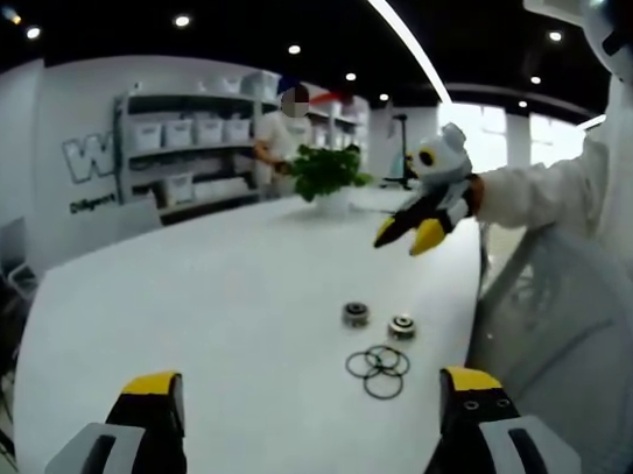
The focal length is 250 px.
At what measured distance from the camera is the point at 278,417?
19.2cm

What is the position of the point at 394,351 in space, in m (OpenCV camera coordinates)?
(0.101, 0.144, 0.282)

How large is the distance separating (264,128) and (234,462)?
180.8cm

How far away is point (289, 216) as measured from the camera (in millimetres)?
1069

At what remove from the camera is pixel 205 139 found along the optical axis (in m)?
2.091

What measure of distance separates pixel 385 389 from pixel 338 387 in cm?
5.2

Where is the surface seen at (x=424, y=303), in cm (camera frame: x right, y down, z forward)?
(18.7, 11.0, 38.6)

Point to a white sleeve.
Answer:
(529, 192)

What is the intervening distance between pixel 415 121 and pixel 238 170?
414.8cm

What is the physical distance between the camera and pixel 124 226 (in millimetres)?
959

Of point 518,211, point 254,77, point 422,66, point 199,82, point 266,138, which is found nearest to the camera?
point 518,211

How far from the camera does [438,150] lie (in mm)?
280

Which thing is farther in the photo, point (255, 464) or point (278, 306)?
point (278, 306)

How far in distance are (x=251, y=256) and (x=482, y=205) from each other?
520mm

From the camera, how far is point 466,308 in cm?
36.2

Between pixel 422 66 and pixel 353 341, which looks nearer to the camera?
pixel 353 341

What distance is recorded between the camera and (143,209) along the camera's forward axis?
3.375ft

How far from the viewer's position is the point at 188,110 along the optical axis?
7.361 feet
